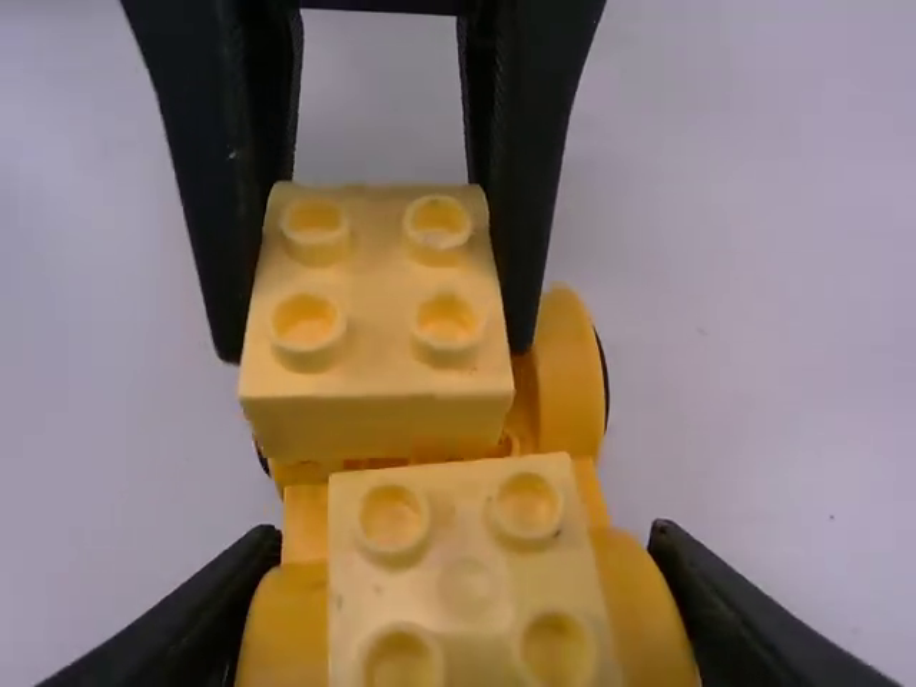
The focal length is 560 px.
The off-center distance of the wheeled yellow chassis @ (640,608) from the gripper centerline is 0.022 meters right.
